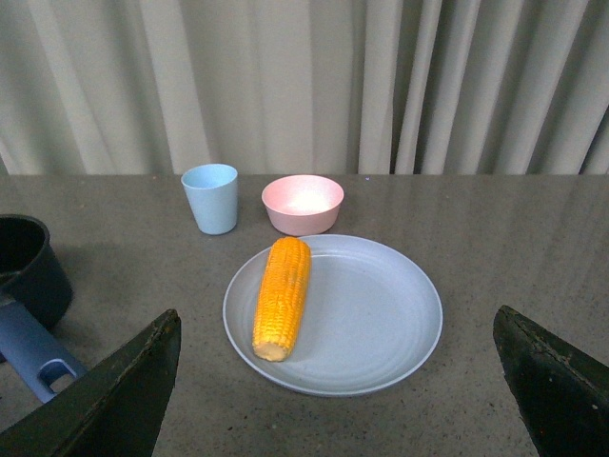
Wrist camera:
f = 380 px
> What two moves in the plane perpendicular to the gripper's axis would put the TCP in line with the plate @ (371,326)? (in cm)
6.1 centimetres to the right, 21.4 centimetres down.
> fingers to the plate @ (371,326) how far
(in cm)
Approx. 31.3 centimetres.
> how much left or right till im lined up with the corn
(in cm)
3.1 centimetres to the left.
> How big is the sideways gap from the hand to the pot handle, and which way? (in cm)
19.6 centimetres to the left.
